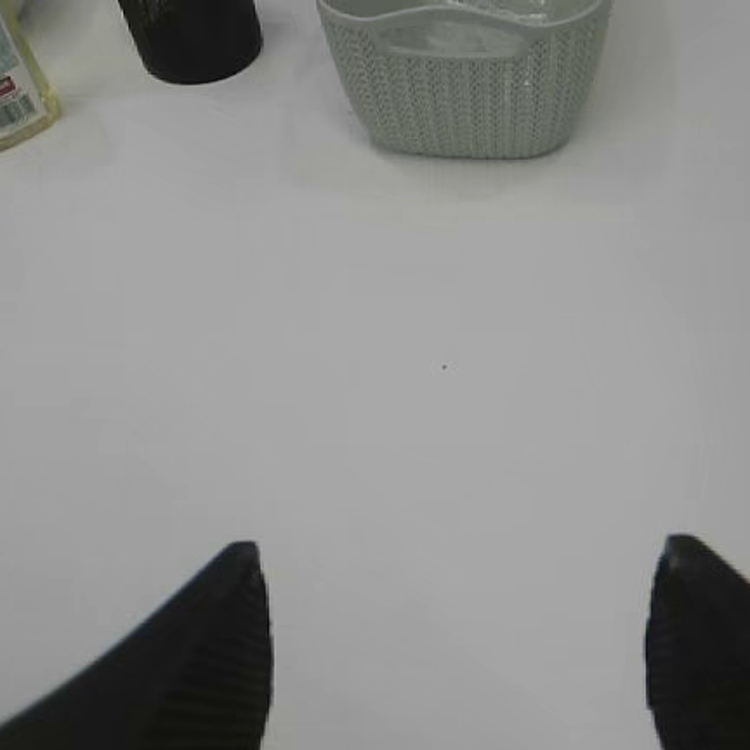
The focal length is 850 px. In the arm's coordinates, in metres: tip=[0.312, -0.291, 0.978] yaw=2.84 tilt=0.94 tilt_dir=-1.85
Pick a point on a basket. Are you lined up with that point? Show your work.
Basket: pixel (467, 78)
Going straight down, the gripper lands at: (466, 748)
Gap right in the picture ≈ 0.008 m
Gap up in the picture ≈ 0.305 m
Picture right, in the arm's axes = (cos(yaw), sin(yaw)) = (cos(2.84), sin(2.84)) = (-0.955, 0.297)
Picture up, in the arm's axes = (-sin(yaw), cos(yaw)) = (-0.297, -0.955)
Move = gap right × picture right + gap up × picture up = 0.008 × (-0.955, 0.297) + 0.305 × (-0.297, -0.955) = (-0.098, -0.289) m
Target = tip + move = (0.312, -0.291) + (-0.098, -0.289) = (0.214, -0.580) m
Distance to move = √((-0.098)² + (-0.289)²) = 0.305 m
Lined up (within 0.02 m)? 0.305 ≥ 0.02, so no
